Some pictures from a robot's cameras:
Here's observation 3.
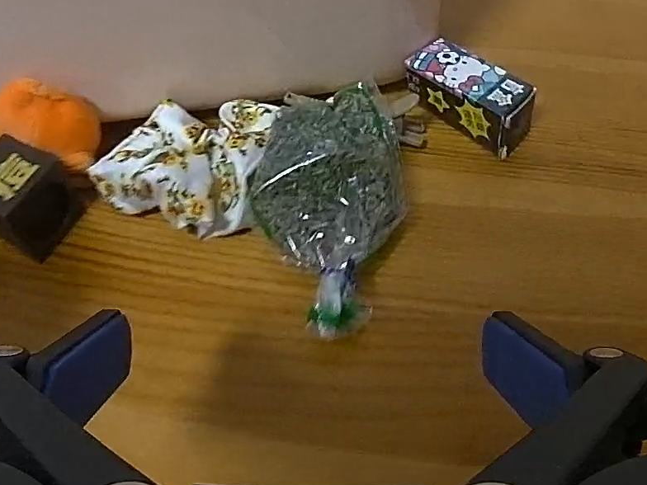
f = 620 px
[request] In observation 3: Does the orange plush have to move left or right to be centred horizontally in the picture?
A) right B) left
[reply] A)
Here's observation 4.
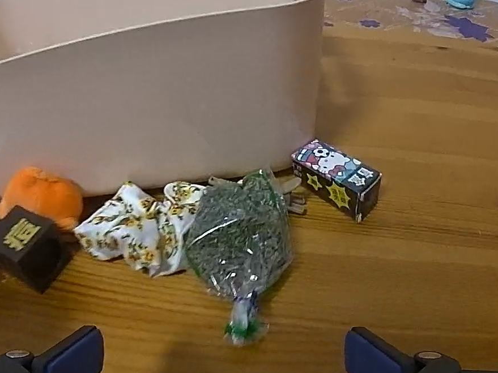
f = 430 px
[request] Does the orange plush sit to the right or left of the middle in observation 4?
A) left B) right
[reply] A)
